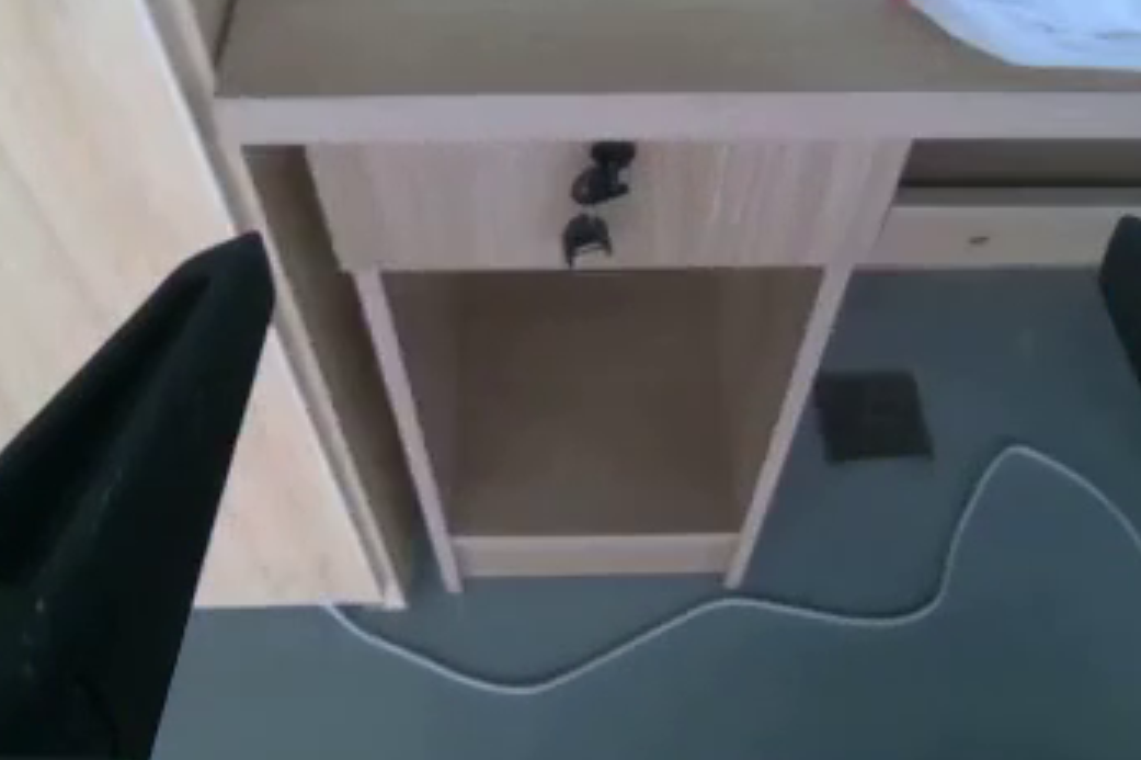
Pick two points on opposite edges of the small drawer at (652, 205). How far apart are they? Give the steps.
Real size: about 28.7 cm
Edge pixels: (323, 205), (886, 205)
Size in the image = 886 - 323 = 563 px
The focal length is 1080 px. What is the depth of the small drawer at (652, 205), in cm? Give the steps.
Distance = focal length * real size / size in the image = 1080 * 28.7 / 563 = 55.1 cm
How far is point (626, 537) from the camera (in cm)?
94.9
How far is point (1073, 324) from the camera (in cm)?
124.5
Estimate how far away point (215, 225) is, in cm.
53.7
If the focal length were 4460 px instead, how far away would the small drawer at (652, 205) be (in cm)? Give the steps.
Distance = focal length * real size / size in the image = 4460 * 28.7 / 563 = 227.4 cm
